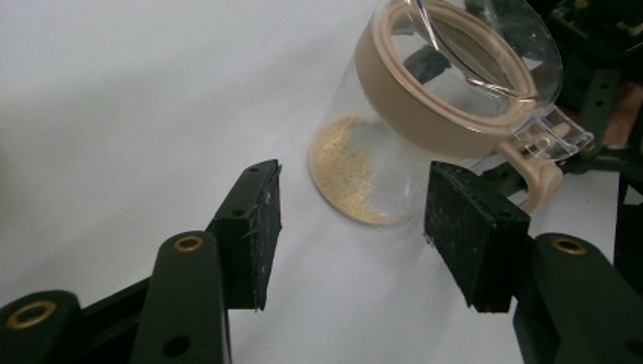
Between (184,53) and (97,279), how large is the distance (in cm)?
14.5

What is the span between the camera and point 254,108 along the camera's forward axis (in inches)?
8.15

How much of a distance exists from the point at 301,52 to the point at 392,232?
5.83 inches

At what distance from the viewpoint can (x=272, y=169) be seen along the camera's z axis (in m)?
0.099

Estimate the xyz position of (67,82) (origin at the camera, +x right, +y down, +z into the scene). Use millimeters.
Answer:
(-139, -54, 179)

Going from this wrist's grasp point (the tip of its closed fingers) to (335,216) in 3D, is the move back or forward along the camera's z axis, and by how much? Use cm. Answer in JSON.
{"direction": "forward", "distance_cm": 7.6}

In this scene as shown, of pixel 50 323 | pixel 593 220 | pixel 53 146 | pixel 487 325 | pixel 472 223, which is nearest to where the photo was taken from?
pixel 50 323

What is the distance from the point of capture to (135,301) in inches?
2.60

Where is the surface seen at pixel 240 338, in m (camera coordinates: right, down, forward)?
(-0.035, 0.070, 0.144)

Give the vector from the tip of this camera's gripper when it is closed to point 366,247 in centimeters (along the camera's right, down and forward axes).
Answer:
(1.5, 3.1, 7.2)

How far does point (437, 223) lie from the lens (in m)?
0.098

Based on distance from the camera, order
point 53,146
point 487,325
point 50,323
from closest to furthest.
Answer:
point 50,323 → point 53,146 → point 487,325

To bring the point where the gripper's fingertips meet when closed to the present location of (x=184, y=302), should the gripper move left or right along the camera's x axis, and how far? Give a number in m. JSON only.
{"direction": "left", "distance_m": 0.033}

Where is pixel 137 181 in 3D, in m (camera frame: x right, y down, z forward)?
(-0.092, 0.000, 0.164)

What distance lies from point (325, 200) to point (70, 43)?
17.6cm

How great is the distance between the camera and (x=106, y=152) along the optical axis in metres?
0.166

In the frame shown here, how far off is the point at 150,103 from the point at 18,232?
0.088 meters

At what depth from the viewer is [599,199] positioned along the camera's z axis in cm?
26.8

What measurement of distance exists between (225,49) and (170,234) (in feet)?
0.440

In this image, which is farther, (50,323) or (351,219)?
(351,219)

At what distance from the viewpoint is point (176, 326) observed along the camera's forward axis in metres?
0.049

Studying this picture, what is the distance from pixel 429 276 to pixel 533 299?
12.5 cm

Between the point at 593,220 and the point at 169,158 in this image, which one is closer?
the point at 169,158

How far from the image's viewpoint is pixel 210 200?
0.170 m

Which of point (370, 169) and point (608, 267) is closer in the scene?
point (608, 267)

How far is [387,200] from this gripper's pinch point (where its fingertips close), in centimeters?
9.5

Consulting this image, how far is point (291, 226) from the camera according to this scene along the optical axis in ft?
0.580
